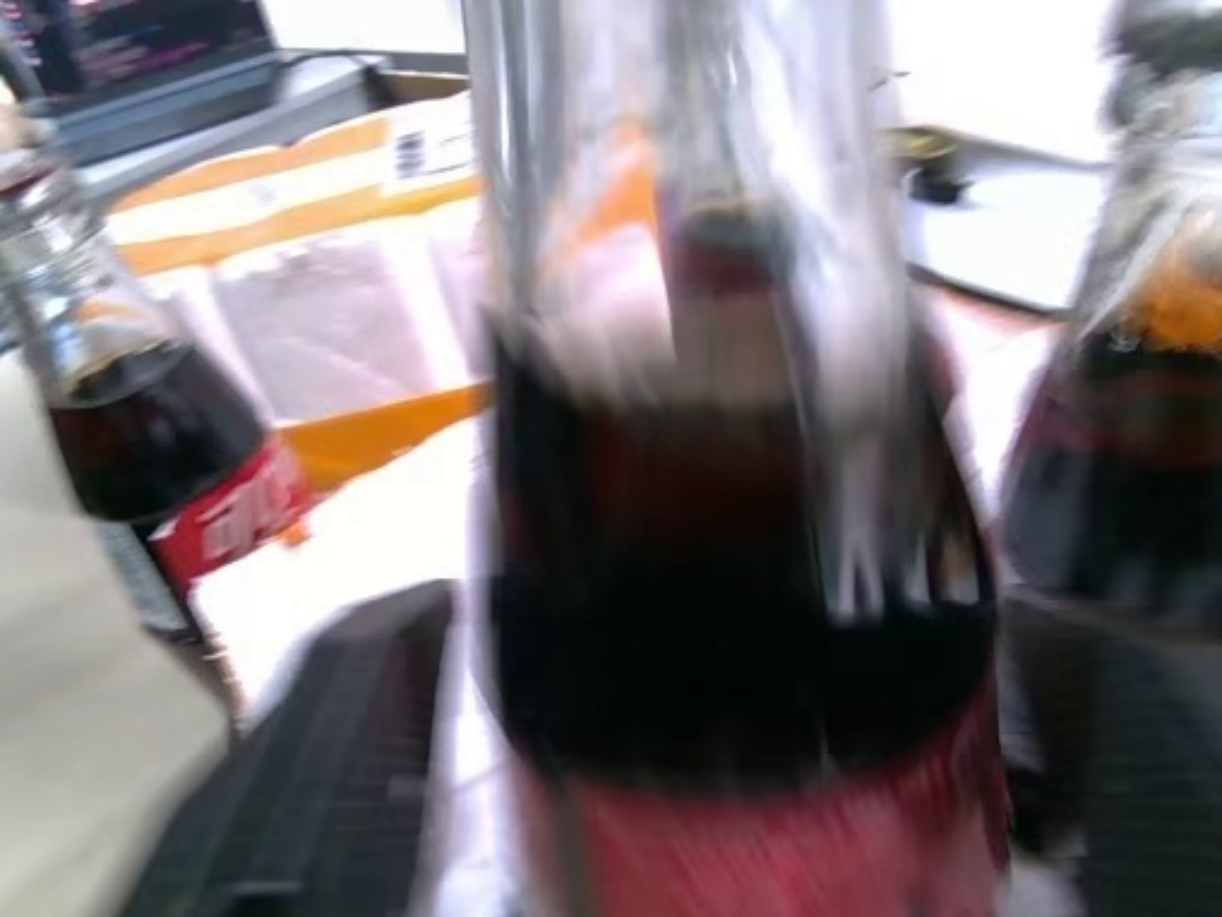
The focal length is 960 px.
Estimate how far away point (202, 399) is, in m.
0.242
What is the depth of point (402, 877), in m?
0.074
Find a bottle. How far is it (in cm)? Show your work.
Position in the image: (183, 478)
Edges: (61, 459), (223, 375)
Size in the image = sqrt((223 - 61)^2 + (459 - 375)^2) = 182 px
Real size ≈ 4.5 cm
Distance = focal length * real size / size in the image = 960 * 4.5 / 182 = 23.7 cm
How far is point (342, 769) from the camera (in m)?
0.067
